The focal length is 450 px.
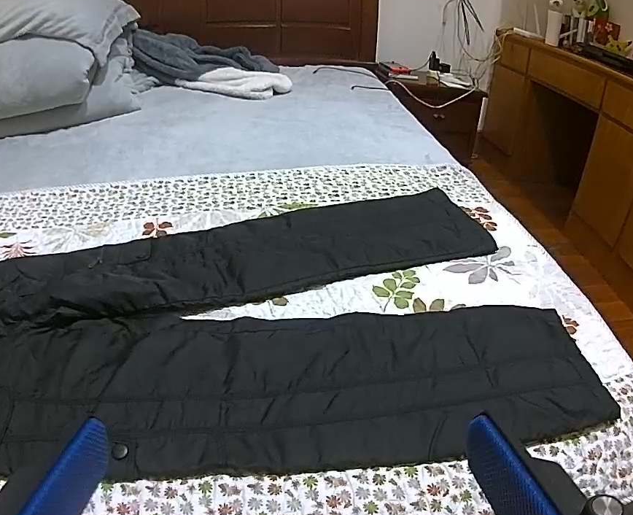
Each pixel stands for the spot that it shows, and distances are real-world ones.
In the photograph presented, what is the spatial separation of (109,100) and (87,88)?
103 millimetres

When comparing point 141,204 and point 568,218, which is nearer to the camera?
point 141,204

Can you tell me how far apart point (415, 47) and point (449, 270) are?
6.217 feet

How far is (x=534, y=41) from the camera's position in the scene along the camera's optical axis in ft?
6.250

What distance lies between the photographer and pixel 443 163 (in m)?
1.120

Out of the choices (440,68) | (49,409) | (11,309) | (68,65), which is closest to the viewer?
(49,409)

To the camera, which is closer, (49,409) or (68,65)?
(49,409)

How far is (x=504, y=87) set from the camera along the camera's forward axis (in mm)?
2216

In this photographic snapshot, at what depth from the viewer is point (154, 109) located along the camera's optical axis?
1365mm

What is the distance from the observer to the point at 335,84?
1.711 m

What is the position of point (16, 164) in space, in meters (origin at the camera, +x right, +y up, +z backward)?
(-0.828, 0.276, -1.030)

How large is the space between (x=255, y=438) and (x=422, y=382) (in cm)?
19.6

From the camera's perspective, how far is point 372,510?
0.368 meters

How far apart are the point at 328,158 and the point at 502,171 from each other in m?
1.678

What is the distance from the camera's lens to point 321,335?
0.542 meters

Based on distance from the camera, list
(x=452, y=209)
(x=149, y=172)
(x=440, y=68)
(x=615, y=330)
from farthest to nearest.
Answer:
(x=440, y=68) → (x=615, y=330) → (x=149, y=172) → (x=452, y=209)

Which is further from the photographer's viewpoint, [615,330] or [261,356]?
[615,330]

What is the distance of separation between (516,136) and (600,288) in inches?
38.08

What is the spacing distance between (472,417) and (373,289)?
0.802 feet

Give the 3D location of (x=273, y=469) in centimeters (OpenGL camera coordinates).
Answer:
(-3.9, -20.2, -39.4)

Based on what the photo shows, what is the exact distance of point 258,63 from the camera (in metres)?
1.593

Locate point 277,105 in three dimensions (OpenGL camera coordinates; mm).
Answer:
(-123, 504, -1422)

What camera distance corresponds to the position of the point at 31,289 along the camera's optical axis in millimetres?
593
